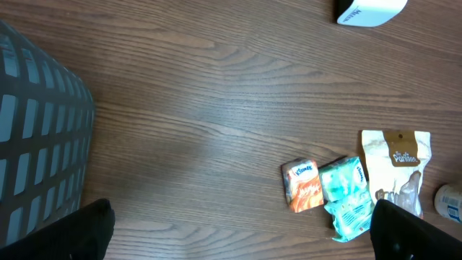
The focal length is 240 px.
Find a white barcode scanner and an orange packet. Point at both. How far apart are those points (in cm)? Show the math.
White barcode scanner: pixel (363, 13), depth ≈ 36.6 cm
Orange packet: pixel (302, 183), depth ≈ 36.1 cm
Gap in the image plane ≈ 28.4 cm
Depth gap = 36.6 − 36.1 = 0.5 cm
Distance = √(gap in the image plane² + depth gap²) = √(28.4² + 0.5²) = 28.4 cm
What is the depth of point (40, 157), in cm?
17.1
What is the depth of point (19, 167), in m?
0.147
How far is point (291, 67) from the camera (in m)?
0.385
